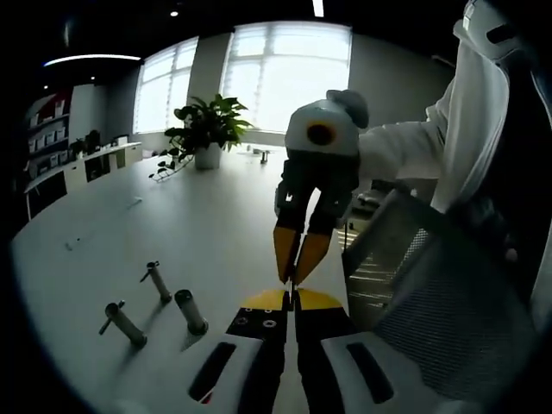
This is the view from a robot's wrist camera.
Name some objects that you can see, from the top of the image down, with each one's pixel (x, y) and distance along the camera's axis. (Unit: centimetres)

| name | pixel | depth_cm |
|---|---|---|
| green potted plant | [207, 128] | 69.0 |
| metal cylinder | [197, 324] | 15.5 |

